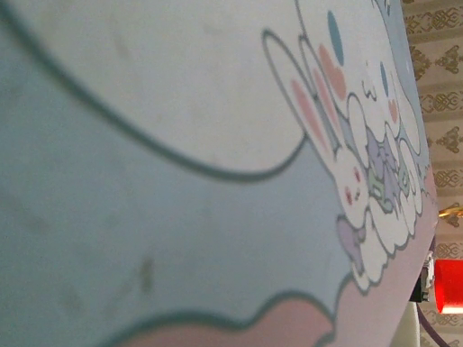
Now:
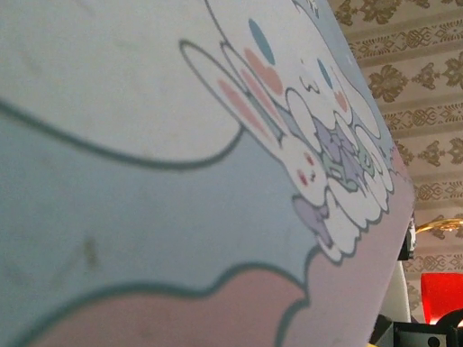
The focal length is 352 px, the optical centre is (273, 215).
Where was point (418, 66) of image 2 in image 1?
[442, 48]
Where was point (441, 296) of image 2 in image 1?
[455, 284]
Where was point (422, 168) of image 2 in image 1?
[440, 154]
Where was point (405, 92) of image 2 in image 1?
[427, 75]
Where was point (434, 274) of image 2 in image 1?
[449, 261]
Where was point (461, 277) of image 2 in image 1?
out of view
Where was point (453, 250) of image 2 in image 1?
out of view
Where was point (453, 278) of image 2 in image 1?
out of view
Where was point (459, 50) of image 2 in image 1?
out of view
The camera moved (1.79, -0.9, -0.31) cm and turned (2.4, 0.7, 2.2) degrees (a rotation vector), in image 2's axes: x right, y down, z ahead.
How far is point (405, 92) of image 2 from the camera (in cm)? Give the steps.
Match in image 1: (427, 75)
Lens distortion: small
Corrected for the turn = (427, 75) rotated by (-2.4, -0.7, -2.2) degrees = (414, 87)
Shift in x = 414 - 405 = 9 px, too small to triangulate
Estimated depth ≈ 65.1 cm
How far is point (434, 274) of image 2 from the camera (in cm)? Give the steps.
Match in image 1: (449, 261)
Lens distortion: small
Corrected for the turn = (449, 261) rotated by (-2.4, -0.7, -2.2) degrees = (447, 269)
Shift in x = 447 - 434 = 13 px
Pixels from centre = 447 - 273 = 174 px
Depth = (focal length · move right - pixels from centre · move ahead) / shift = (352 · 1.79 - 174 · (-0.31)) / 13 = (630.08 - (-53.94)) / 13 = 684.02 / 13 = 52.6 cm
